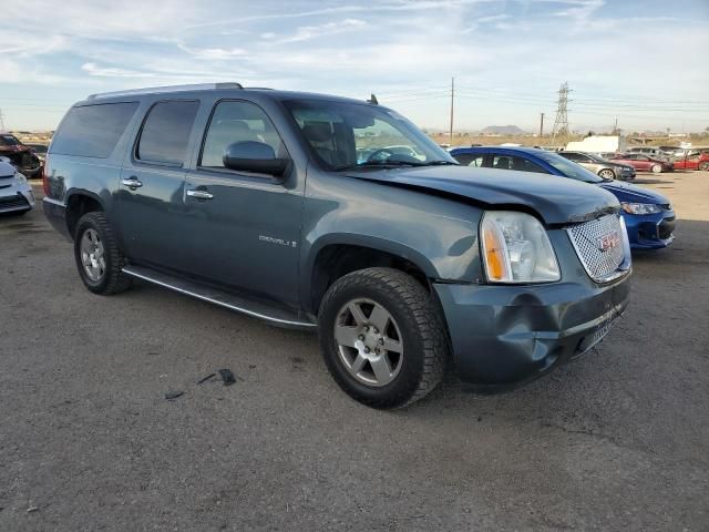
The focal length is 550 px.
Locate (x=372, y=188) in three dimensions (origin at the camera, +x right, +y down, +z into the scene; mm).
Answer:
(100, -422, 2990)

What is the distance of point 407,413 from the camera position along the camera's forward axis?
10.1ft

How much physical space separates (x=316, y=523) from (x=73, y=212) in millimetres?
4387

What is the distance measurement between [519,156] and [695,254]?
9.28 ft

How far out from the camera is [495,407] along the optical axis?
321cm

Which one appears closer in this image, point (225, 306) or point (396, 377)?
point (396, 377)

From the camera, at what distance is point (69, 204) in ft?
17.3

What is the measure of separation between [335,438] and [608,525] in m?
1.30

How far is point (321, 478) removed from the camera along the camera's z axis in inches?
98.5

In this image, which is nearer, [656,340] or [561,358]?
[561,358]

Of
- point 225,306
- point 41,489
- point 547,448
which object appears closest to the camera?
point 41,489

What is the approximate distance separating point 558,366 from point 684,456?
744 mm

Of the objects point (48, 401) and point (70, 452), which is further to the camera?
point (48, 401)

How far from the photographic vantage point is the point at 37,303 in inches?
196

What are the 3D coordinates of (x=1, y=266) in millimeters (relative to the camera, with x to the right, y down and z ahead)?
(-4147, 7, 6414)

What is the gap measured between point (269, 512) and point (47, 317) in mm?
3269

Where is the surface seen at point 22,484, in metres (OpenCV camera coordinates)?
(-1.45, 0.96, 2.38)

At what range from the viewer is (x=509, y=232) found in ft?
8.70

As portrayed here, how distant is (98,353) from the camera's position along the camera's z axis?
3855mm

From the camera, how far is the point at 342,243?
10.1 ft

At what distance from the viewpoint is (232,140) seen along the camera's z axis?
12.2 ft

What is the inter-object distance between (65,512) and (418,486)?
1.48 m

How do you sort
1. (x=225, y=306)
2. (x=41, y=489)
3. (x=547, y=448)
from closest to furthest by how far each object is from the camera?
(x=41, y=489), (x=547, y=448), (x=225, y=306)
